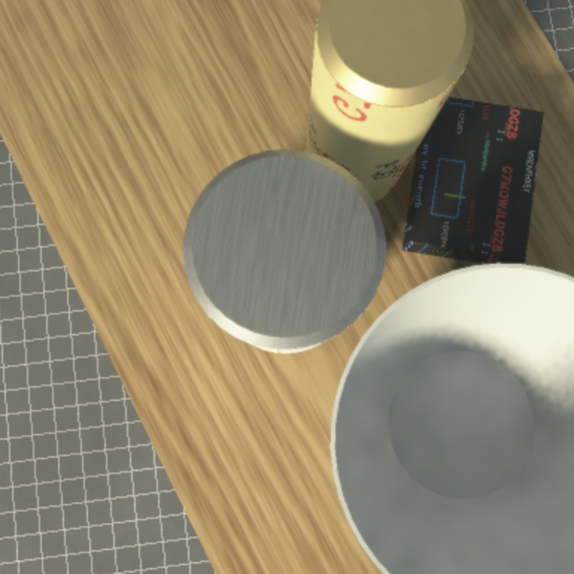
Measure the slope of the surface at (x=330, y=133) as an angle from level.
Approximately 90°

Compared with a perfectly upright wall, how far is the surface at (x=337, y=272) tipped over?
Approximately 90°

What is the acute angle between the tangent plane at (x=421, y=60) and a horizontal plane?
Approximately 0°

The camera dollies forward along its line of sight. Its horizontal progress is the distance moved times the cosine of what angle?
Approximately 83°

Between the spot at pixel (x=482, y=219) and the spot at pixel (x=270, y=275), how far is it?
Approximately 14 cm

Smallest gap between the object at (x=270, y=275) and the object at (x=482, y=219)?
Approximately 3 cm

